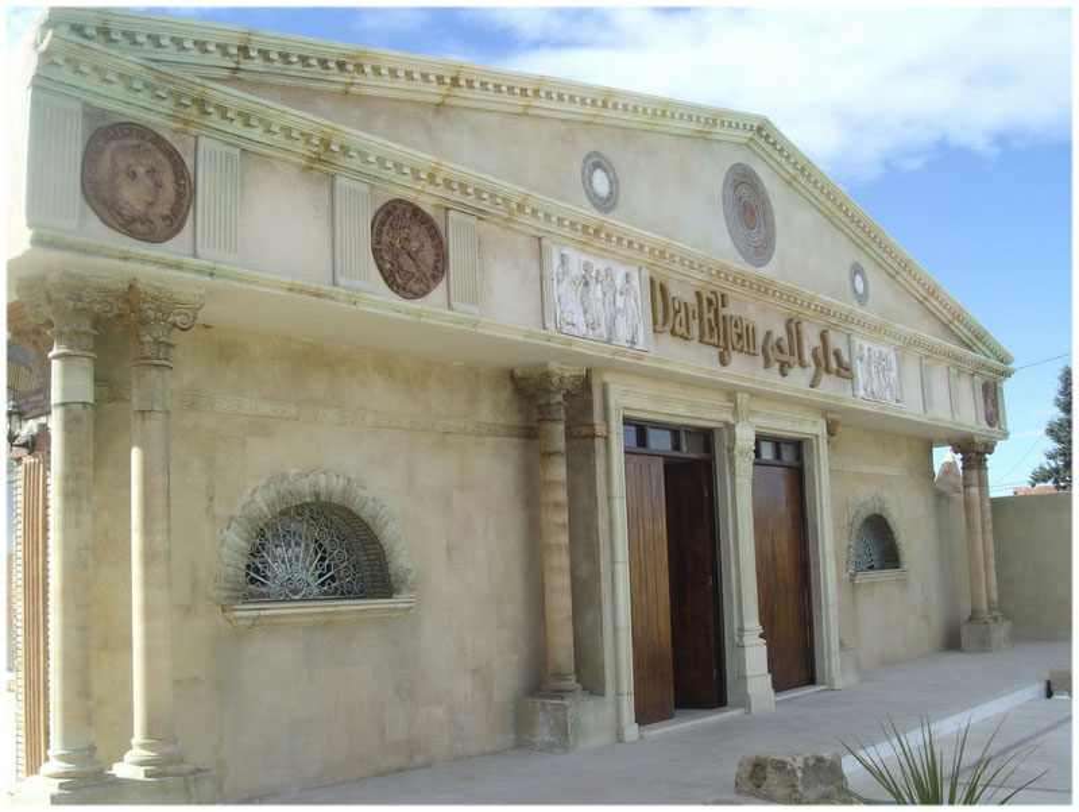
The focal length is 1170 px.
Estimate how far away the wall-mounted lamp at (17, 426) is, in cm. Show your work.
Opposite edges: (14, 401), (16, 453)
True span ≈ 34.7 cm
Span in the image = √((16 - 14)² + (453 - 401)²) = 52 px
Depth = focal length × true span / span in the image = 1170 × 34.7 / 52 = 780.8 cm
